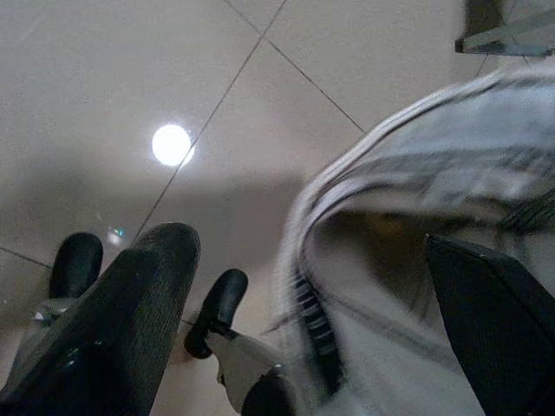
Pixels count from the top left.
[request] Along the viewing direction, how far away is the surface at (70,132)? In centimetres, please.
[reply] ~58.8 cm.
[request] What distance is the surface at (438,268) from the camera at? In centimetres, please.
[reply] ~9.8 cm.
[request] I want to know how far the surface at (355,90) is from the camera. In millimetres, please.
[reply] ~827 mm.
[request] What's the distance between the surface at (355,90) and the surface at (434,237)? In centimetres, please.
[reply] ~79.2 cm.
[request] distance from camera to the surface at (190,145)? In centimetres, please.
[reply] ~67.2 cm.
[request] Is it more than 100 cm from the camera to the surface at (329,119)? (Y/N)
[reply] N.
